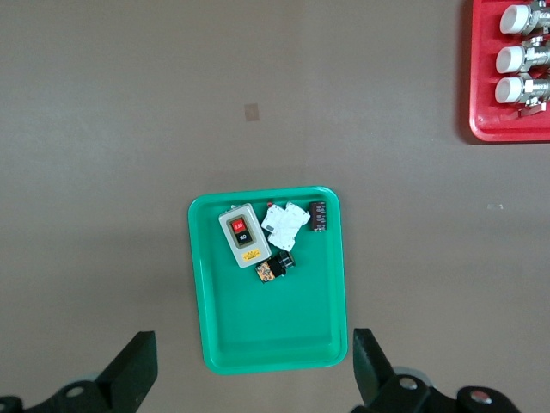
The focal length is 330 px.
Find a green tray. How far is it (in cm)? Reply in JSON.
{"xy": [285, 323], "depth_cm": 62.6}
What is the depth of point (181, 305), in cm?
62.1
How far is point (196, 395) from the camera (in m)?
0.644
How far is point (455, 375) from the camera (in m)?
0.644
